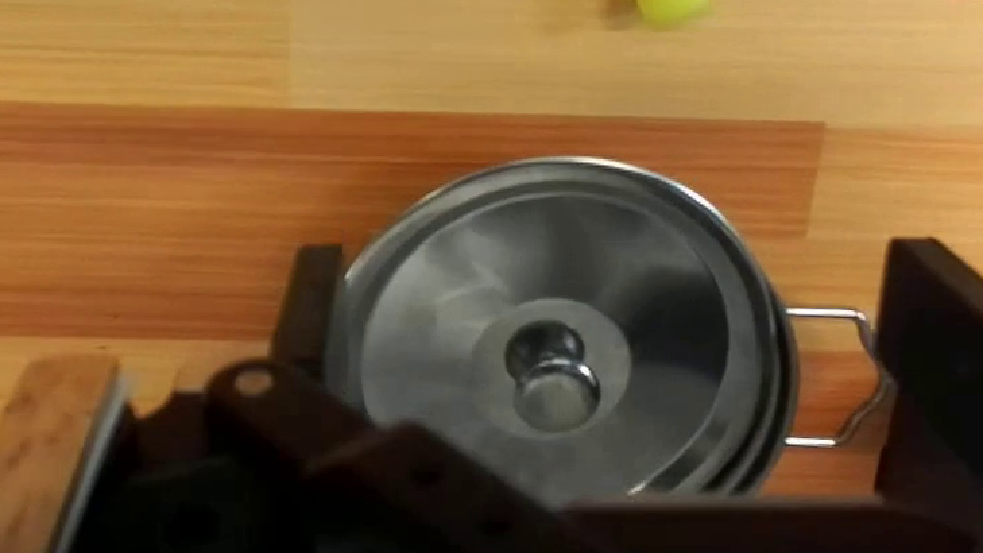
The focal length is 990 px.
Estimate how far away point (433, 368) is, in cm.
22.2
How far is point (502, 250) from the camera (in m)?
0.219
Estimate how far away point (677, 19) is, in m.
0.212
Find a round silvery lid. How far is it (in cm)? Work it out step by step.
Position in the image: (561, 324)
Opposite edges: (384, 234), (785, 425)
Size in pixels = √((785 - 384)² + (425 - 234)²) = 444 px
Physical size ≈ 9.6 cm
Distance from the camera = focal length · physical size / size in pixels = 990 · 9.6 / 444 = 21.4 cm
